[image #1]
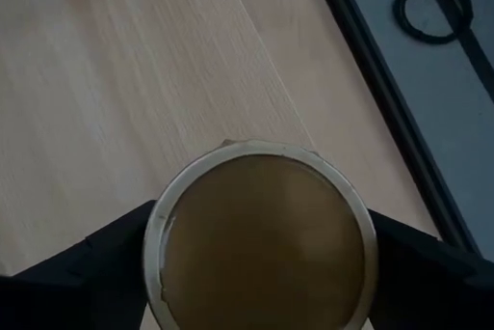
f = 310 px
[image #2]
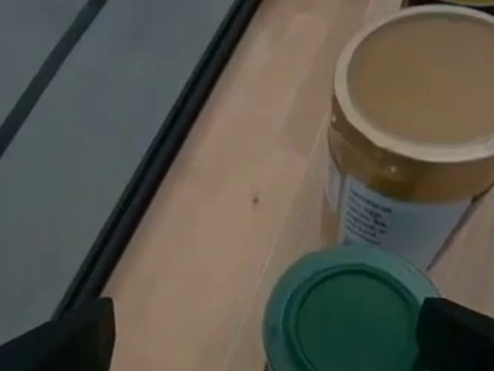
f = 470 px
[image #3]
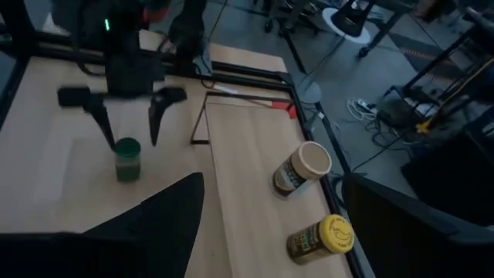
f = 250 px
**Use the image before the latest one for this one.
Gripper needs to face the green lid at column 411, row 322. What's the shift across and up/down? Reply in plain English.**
Shift 3.3 cm to the right and 0.1 cm down.

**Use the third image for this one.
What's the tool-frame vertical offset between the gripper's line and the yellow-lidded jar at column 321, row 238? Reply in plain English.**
Move 18.7 cm down.

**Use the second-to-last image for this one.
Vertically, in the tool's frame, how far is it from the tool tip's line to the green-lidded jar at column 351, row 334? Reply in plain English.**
Shift 0.5 cm down to line up.

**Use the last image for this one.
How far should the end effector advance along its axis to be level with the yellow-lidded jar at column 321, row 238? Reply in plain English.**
About 17.2 cm along the axis.

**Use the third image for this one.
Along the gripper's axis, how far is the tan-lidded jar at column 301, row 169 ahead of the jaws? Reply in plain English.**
24.8 cm ahead.

